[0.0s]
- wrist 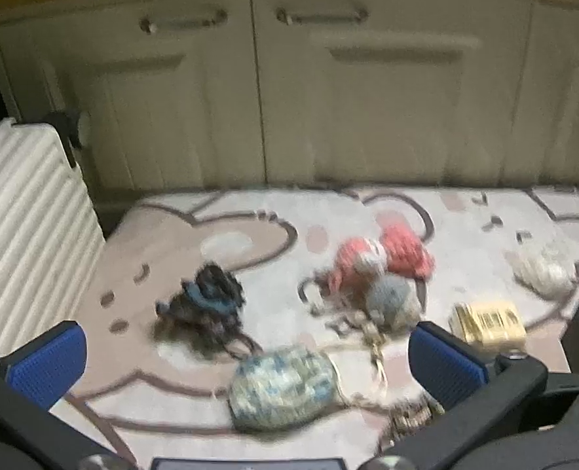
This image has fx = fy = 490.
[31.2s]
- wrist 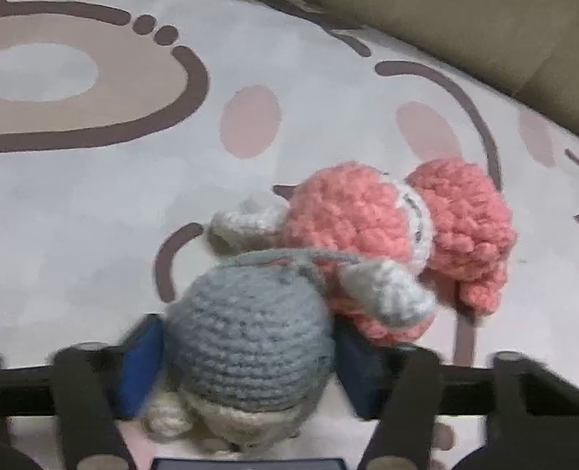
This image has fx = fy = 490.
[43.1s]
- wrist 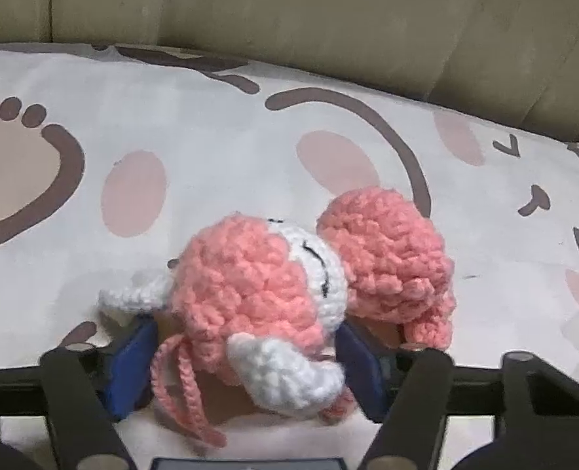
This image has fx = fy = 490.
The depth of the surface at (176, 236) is 7.9 inches.
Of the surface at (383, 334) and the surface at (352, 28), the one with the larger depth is the surface at (352, 28).
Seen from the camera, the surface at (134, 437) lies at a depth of 5.7 inches.
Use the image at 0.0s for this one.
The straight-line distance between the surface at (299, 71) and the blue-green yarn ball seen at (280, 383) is 14.8 inches.
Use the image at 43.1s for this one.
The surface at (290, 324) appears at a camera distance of 5.0 inches.
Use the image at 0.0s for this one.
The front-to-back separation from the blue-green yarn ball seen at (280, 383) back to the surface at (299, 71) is 6.3 inches.
